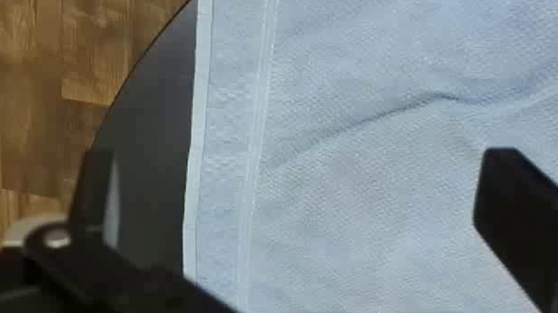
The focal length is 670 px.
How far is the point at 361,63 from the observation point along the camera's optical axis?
56.3 cm

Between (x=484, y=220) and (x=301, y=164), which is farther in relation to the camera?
(x=301, y=164)

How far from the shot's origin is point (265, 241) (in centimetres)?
65.3

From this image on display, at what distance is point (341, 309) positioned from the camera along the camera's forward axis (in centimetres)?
67.9

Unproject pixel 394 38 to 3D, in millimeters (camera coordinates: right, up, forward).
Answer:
(91, 95, 550)

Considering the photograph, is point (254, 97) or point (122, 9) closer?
point (254, 97)

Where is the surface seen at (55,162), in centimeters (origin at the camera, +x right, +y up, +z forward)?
(-63.0, -2.0, 182.2)

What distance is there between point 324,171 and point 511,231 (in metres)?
0.46

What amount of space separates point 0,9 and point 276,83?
1.31 meters

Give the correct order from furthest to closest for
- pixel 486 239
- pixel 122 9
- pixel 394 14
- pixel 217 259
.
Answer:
1. pixel 122 9
2. pixel 217 259
3. pixel 394 14
4. pixel 486 239

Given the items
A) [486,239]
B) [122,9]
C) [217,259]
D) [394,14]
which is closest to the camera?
[486,239]

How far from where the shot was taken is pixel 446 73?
21.94 inches

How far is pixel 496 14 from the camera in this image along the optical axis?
534 mm

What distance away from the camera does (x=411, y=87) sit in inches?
22.29

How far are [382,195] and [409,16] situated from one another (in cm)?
16.4

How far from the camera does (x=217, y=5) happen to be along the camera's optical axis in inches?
21.93

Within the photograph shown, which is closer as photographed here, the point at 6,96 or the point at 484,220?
the point at 484,220

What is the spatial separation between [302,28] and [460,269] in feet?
0.88

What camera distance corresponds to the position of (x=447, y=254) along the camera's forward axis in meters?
0.64

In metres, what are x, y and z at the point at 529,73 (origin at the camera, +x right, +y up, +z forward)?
(0.191, 0.066, 0.550)

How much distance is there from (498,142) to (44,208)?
1582 mm

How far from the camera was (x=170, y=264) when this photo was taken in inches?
26.75

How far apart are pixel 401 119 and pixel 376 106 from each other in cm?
2.3
